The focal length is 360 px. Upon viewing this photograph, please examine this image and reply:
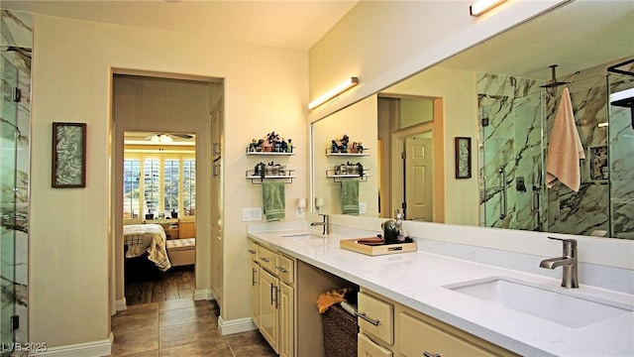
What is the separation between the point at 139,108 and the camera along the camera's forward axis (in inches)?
170

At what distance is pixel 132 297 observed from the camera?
4523 mm

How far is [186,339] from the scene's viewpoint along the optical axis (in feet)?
10.5

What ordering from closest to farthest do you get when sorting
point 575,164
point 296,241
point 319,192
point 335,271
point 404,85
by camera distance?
point 575,164, point 335,271, point 404,85, point 296,241, point 319,192

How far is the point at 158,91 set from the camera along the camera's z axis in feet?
14.4

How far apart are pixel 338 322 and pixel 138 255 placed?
14.8ft

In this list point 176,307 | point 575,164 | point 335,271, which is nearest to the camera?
point 575,164

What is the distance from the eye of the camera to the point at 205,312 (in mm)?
3902

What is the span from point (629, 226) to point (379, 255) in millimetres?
1125

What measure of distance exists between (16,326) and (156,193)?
713 centimetres

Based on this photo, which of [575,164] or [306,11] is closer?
[575,164]

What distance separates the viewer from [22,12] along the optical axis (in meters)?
2.79

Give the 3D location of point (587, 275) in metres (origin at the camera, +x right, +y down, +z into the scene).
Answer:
(1.00, 0.36, 1.34)

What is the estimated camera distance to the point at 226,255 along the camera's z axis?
3.34 meters

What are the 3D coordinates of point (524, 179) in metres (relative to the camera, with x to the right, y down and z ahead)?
(0.91, 0.01, 1.60)

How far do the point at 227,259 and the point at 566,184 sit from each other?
272 cm

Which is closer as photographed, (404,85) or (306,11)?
(404,85)

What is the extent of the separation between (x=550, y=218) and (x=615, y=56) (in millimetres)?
637

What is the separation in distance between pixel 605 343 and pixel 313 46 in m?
3.25

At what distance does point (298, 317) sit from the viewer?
2.37m

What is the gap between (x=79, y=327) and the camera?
2.88 m

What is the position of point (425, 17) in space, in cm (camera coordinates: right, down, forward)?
(63, -93, 210)

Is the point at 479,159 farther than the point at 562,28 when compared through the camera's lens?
Yes
